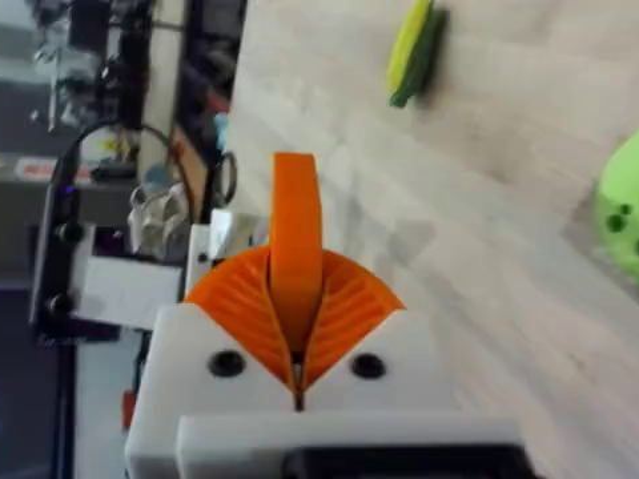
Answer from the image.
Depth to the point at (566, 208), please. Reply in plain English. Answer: The distance from the camera to the point at (566, 208) is 31.6 centimeters.
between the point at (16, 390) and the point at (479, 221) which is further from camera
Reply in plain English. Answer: Comparing the point at (479, 221) and the point at (16, 390), the more distant object is the point at (16, 390).
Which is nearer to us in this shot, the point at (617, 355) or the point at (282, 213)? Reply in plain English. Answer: Of the point at (617, 355) and the point at (282, 213), nearest the camera position is the point at (282, 213).
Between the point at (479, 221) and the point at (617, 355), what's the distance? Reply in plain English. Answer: Measured in 3D, the distance from the point at (479, 221) to the point at (617, 355) is 13.0 centimeters.
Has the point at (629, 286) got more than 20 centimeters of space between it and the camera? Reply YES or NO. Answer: YES
